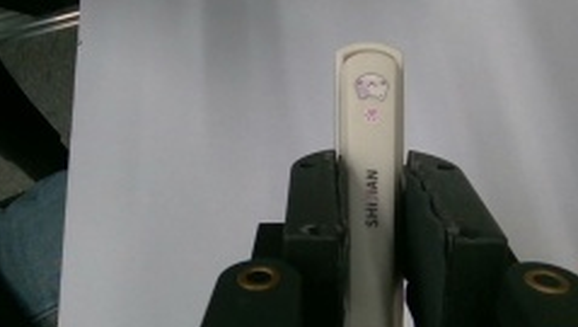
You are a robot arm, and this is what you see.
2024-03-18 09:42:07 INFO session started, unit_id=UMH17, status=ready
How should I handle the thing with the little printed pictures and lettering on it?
Grip its sides gently, avoiding scratching the print.
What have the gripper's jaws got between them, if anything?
The gripper has a slim cream-colored object with a rounded end between its jaws.
Could you estimate how far point (187,180) is from the camera (inches)?
The z-distance from the camera to point (187,180) is 9.6 in.
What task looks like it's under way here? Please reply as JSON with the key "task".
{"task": "gripping a slim object over a white surface"}
Distance of the spot located at (371,178) relative to point (73,197) (inches)?
distance from point (73,197) to the spot located at (371,178) is roughly 7.8 in
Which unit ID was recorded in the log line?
UMH17
